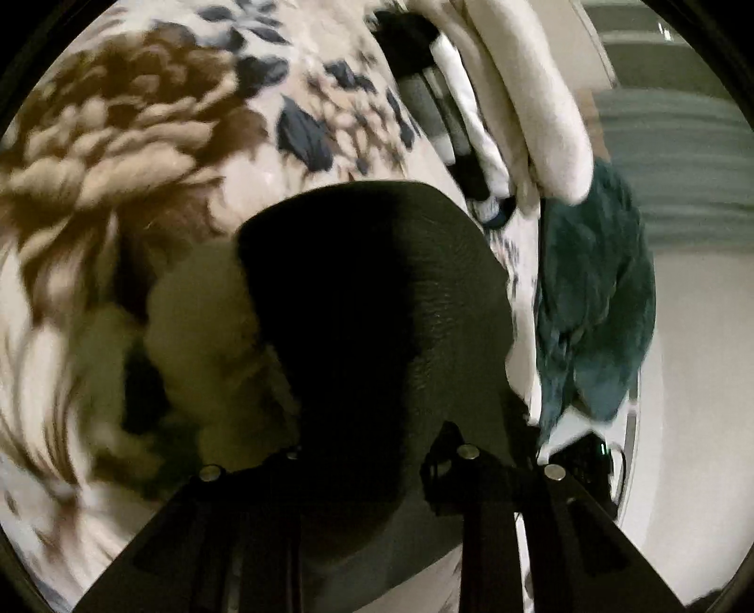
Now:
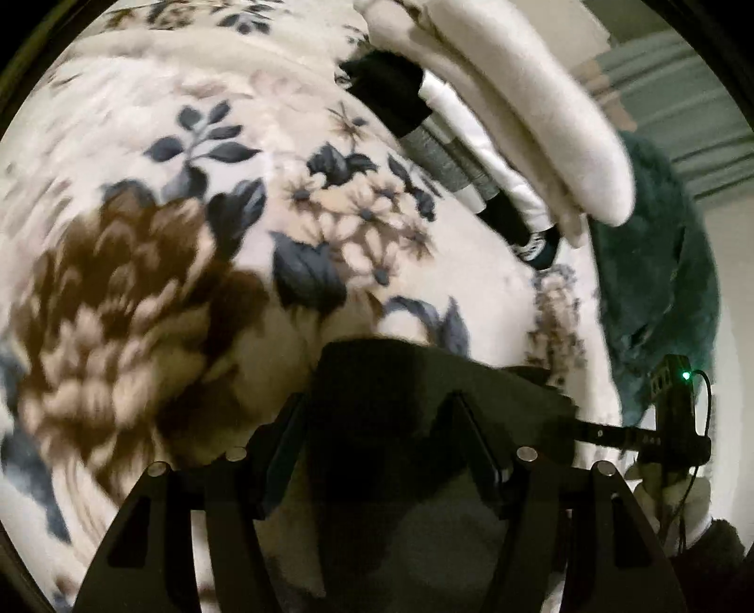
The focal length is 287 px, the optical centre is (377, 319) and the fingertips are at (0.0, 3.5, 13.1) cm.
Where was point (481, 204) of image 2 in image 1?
[451, 155]
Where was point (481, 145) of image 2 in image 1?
[467, 105]
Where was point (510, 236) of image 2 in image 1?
[469, 193]
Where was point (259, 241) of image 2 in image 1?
[273, 97]
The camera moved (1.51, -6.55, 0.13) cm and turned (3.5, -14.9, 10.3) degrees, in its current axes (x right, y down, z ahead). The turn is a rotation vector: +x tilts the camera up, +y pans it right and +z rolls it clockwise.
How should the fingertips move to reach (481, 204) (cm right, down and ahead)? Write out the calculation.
Match in image 1: (451, 155)
Lens distortion: too large to triangulate
Depth ≈ 24.6 cm
Right of the camera ≈ 9.9 cm
Down from the camera ≈ -11.0 cm
Offset = (right, down, depth) - fingertips = (9.9, -11.0, 24.6) - (0.0, 3.5, 13.1) = (9.9, -14.5, 11.5) cm
If I closed now, would that point be between the fingertips? no
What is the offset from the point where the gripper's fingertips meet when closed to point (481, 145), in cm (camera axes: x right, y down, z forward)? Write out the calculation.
Match in image 1: (467, 105)
Lens distortion: too large to triangulate
Depth ≈ 19.4 cm
Right of the camera ≈ 8.6 cm
Down from the camera ≈ -14.3 cm
Offset = (right, down, depth) - fingertips = (8.6, -14.3, 19.4) - (0.0, 3.5, 13.1) = (8.6, -17.8, 6.3) cm
If I closed now, would that point be between the fingertips? no
